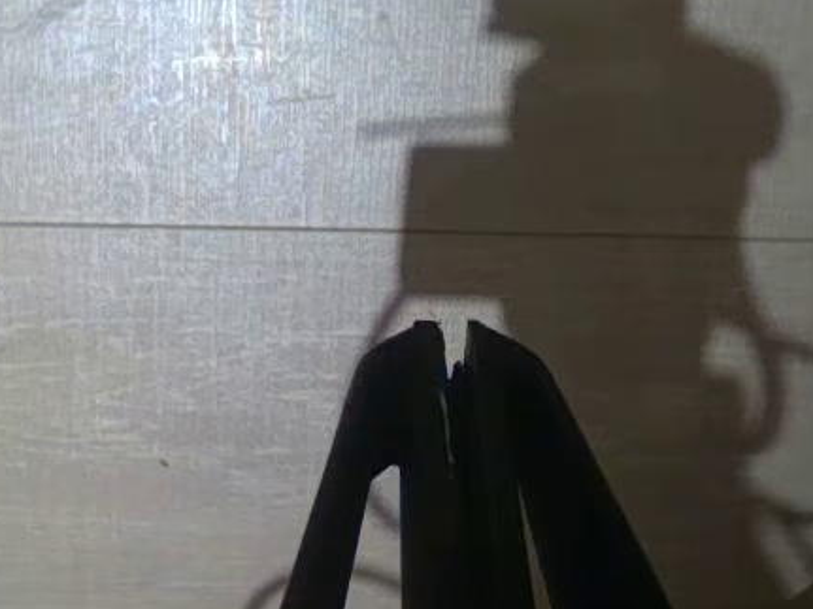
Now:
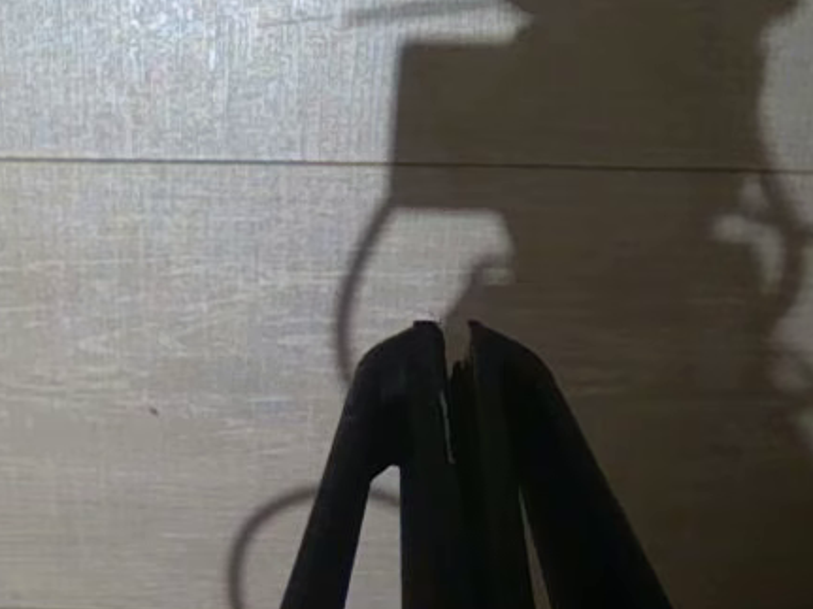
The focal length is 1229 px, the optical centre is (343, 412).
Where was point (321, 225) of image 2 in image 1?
[323, 287]
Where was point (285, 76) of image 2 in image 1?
[291, 149]
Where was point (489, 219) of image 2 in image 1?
[486, 299]
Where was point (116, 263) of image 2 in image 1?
[131, 321]
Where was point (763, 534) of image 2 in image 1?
[743, 585]
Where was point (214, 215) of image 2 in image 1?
[223, 277]
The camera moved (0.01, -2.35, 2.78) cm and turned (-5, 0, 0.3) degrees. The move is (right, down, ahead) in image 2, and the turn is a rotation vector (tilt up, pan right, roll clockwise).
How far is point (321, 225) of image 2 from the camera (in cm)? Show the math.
In image 1: (323, 287)
Lens distortion: small
Corrected for the turn = (323, 287) rotated by (5, 0, -0.3) degrees = (322, 177)
Disparity in y = 177 - 225 = -48 px
Pixels from centre = 177 - 412 = -235 px
Depth = (focal length * move down - pixels from centre * move ahead) / disparity = (1229 * (-2.35) - (-235) * 2.78) / (-48) = (-2888.15 - (-653.3)) / (-48) = -2234.85 / (-48) = 46.6 cm
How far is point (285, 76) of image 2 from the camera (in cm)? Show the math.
In image 1: (291, 149)
Lens distortion: small
Corrected for the turn = (291, 149) rotated by (5, 0, -0.3) degrees = (288, 35)
Disparity in y = 35 - 76 = -41 px
Pixels from centre = 35 - 412 = -377 px
Depth = (focal length * move down - pixels from centre * move ahead) / disparity = (1229 * (-2.35) - (-377) * 2.78) / (-41) = (-2888.15 - (-1048.06)) / (-41) = -1840.09 / (-41) = 44.9 cm
